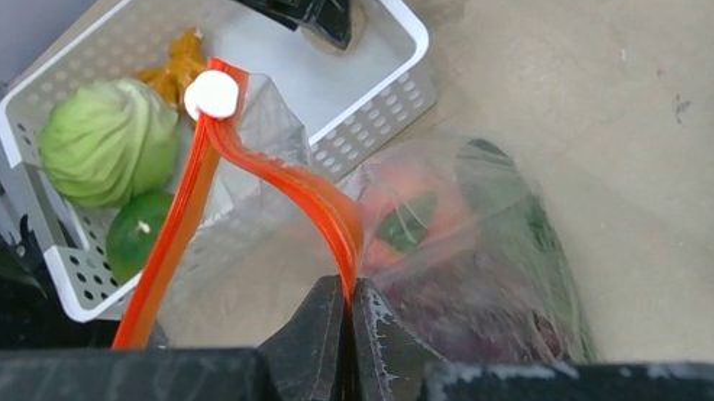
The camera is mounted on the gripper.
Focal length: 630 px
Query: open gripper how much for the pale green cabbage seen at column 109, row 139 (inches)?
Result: about 3.6 inches
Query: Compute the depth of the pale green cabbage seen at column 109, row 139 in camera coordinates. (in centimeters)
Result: about 42.8 centimeters
